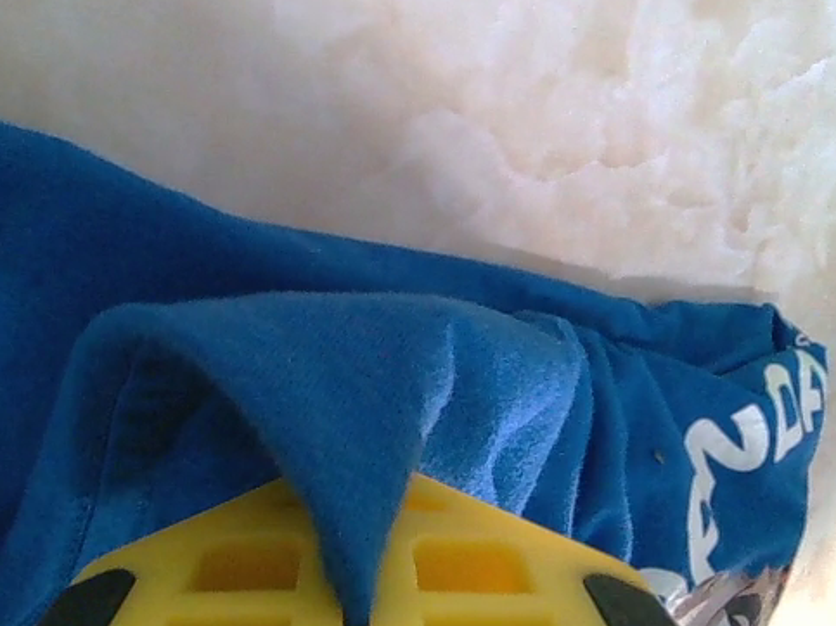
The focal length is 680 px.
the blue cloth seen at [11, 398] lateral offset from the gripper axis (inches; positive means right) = -2.3
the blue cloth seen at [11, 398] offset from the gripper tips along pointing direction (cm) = 2.4
